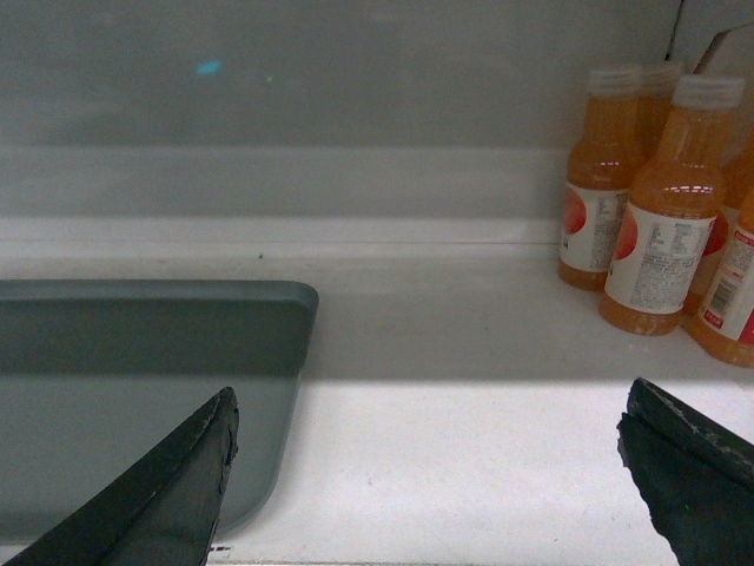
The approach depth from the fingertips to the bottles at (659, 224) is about 10.2 in.
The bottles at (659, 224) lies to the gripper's right.
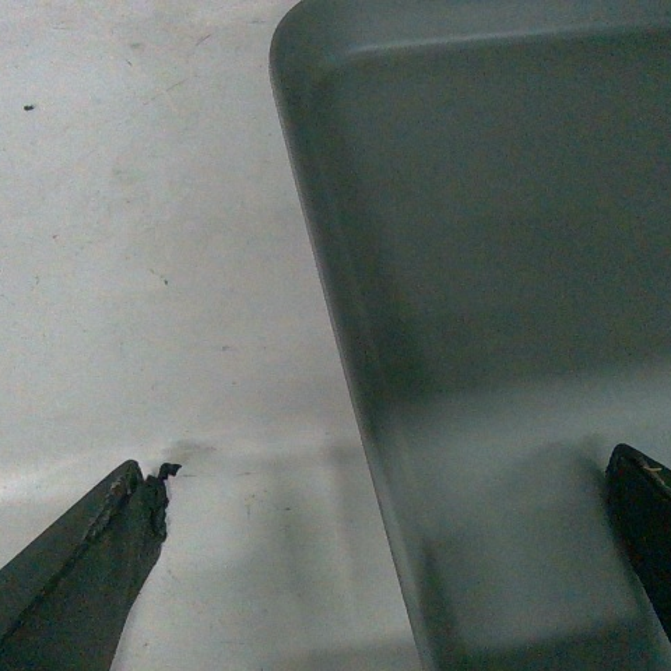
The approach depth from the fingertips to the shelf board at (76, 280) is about 1.8 in.
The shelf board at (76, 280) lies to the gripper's left.
